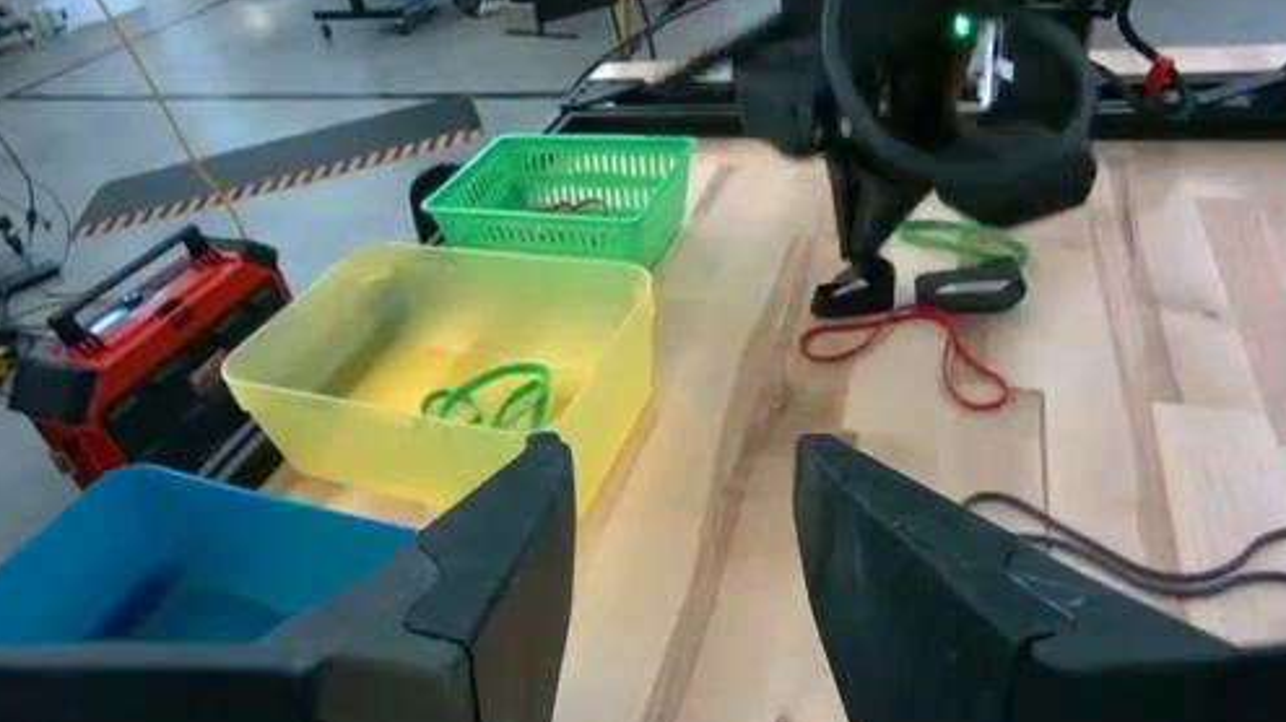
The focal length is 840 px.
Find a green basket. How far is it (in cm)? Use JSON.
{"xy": [570, 180], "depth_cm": 60.2}
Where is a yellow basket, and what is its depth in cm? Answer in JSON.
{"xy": [422, 315], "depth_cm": 49.2}
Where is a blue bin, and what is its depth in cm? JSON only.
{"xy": [177, 559], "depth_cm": 36.5}
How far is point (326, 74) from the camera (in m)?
3.951
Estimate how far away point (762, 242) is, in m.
0.541
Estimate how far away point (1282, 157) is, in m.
0.524
